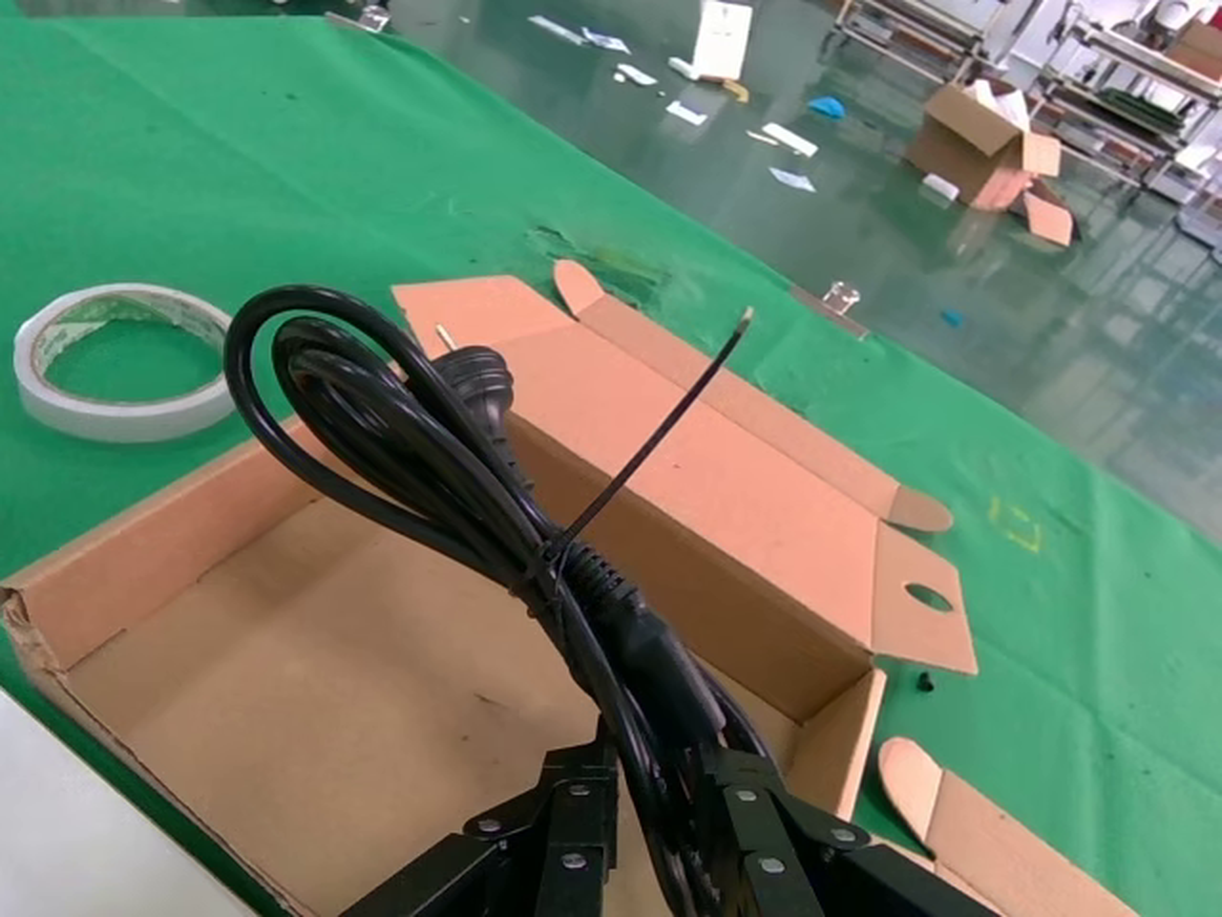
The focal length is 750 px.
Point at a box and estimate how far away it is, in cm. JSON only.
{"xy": [965, 144], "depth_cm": 368.7}
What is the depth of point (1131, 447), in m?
2.786
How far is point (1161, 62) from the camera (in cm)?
527.4
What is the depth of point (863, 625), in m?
0.321
